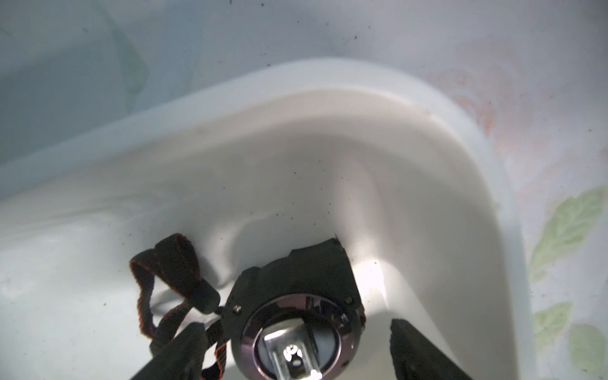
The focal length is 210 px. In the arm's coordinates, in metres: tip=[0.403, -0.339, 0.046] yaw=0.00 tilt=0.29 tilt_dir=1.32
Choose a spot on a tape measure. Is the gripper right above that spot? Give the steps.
Tape measure: pixel (296, 295)
Going straight down, the gripper lands at: (297, 324)
Gap right in the image: about -0.001 m
Gap up in the image: about 0.015 m
Image right, in the arm's axes = (cos(yaw), sin(yaw)) = (cos(0.00), sin(0.00)) = (1.000, 0.000)
Image up, in the arm's axes = (-sin(yaw), cos(yaw)) = (0.000, 1.000)
Move = gap right * image right + gap up * image up = -0.001 * (1.000, 0.000) + 0.015 * (0.000, 1.000) = (-0.001, 0.015) m
Target = tip + move = (0.403, -0.339) + (-0.001, 0.015) = (0.402, -0.324) m
Distance to move = sqrt((-0.001)^2 + 0.015^2) = 0.015 m
Lined up (within 0.02 m)? 0.015 < 0.02, so yes
